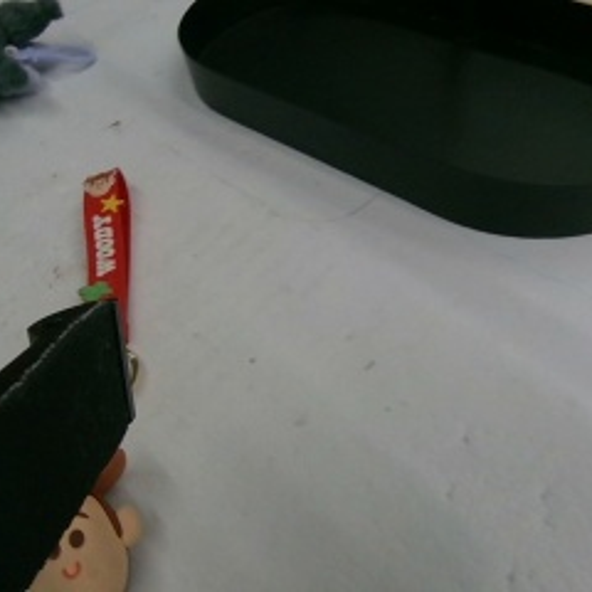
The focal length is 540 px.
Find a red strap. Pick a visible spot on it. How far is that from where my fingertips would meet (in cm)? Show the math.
Where the fingertips would meet: at (367, 326), depth ≈ 11.2 cm
Red strap: at (107, 240), depth ≈ 23.9 cm
Forward = object depth - fingertip depth = 23.9 - 11.2 = 12.7 cm
Right of the fingertips ≈ -10.6 cm
Down from the fingertips ≈ -3.1 cm
Distance = √(forward² + right² + down²) = √(12.7² + (-10.6)² + (-3.1)²) = 16.8 cm
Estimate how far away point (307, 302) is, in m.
0.219
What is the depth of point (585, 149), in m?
0.259
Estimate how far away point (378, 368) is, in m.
0.196
